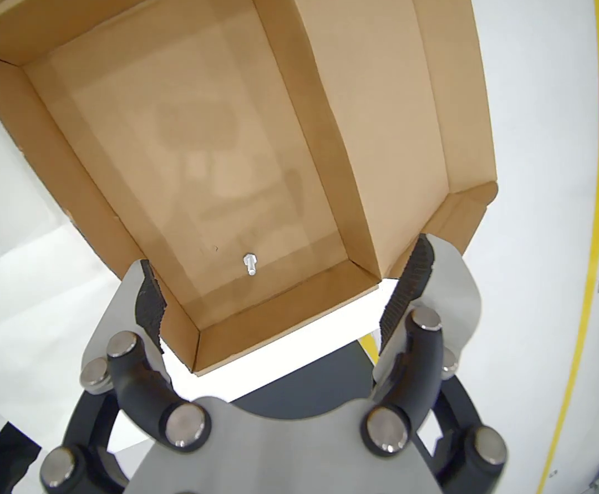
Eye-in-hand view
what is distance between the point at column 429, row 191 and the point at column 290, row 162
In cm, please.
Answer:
18.4 cm
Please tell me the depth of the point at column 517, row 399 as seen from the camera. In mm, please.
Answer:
1937 mm
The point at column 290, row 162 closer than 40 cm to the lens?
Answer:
Yes
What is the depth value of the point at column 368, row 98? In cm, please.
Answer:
23.3 cm
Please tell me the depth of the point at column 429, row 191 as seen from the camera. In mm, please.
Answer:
337 mm
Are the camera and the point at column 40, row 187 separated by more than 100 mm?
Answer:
Yes
